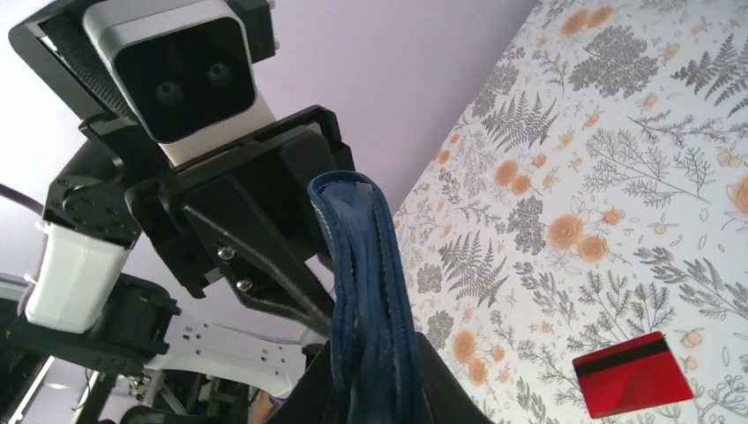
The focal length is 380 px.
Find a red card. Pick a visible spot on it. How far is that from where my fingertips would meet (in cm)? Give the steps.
Where the fingertips would meet: at (383, 350), depth ≈ 9.5 cm
Red card: at (632, 380), depth ≈ 32.4 cm
Ahead = object depth − fingertip depth = 32.4 − 9.5 = 22.9 cm
Right of the fingertips ≈ 21.9 cm
Down from the fingertips ≈ 10.8 cm
Distance = √(ahead² + right² + down²) = √(22.9² + 21.9² + 10.8²) = 33.5 cm
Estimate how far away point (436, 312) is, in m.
0.571
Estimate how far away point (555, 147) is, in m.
0.491
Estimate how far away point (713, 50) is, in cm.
36.8
